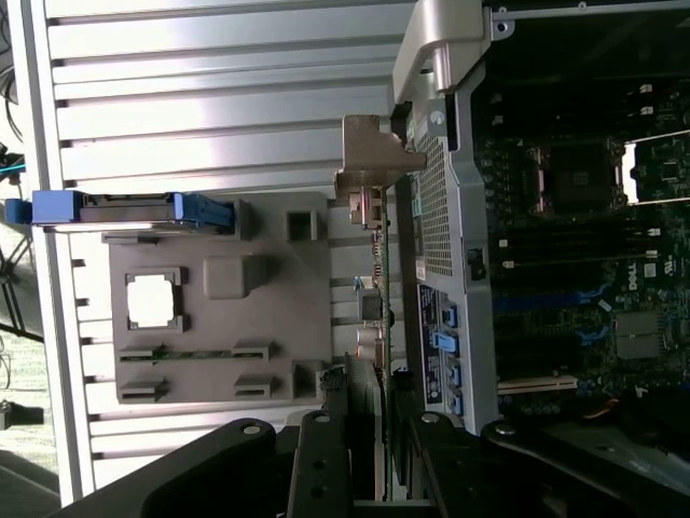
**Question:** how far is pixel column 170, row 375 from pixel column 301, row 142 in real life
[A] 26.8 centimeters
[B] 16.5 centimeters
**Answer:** [A]

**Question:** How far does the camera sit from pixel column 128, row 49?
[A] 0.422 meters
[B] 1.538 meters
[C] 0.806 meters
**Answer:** [A]

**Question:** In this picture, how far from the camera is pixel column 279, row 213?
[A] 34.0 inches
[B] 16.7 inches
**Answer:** [B]

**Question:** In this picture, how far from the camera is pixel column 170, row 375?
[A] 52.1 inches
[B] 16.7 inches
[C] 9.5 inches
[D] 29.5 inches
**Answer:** [B]

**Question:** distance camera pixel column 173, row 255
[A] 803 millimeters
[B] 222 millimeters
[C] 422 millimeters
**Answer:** [C]

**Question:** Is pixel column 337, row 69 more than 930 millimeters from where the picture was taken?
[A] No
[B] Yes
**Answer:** [A]

